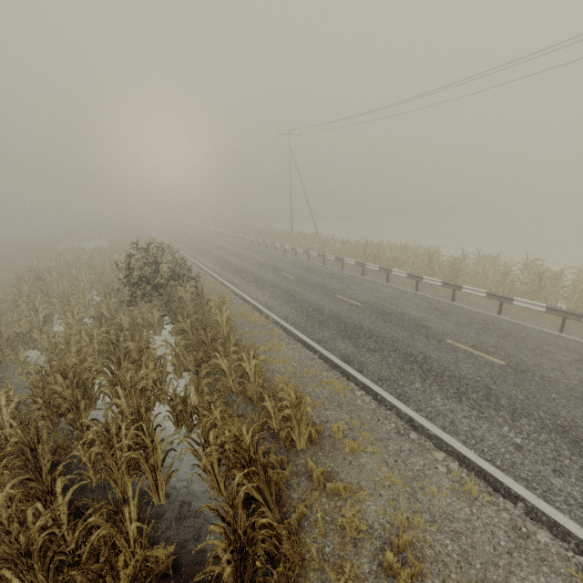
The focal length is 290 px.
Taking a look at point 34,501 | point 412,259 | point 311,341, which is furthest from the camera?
point 412,259

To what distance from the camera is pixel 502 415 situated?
6496mm

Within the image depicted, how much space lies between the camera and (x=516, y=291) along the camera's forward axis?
44.6 feet

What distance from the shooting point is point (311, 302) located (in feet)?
45.3

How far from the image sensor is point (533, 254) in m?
25.0

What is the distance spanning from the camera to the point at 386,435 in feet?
21.1

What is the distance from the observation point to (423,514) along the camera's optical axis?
4.85 meters

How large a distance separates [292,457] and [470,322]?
8.63 meters

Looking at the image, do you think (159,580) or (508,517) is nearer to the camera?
(159,580)

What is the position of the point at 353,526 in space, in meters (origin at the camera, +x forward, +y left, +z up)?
(4.51, -0.97, -3.63)

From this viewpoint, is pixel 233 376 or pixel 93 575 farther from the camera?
pixel 233 376

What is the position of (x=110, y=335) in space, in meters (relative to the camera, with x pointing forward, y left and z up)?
(10.20, 6.33, -1.55)

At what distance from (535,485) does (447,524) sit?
1.78 metres

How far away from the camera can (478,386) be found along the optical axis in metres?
7.44

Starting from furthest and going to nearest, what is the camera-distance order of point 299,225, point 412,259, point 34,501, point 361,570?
point 299,225 → point 412,259 → point 34,501 → point 361,570

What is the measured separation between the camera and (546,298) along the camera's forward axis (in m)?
12.4

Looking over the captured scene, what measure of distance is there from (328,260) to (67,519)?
2046 cm

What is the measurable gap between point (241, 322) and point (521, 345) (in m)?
10.1

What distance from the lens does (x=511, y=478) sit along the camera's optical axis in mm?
5184

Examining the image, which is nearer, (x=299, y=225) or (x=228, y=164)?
(x=299, y=225)
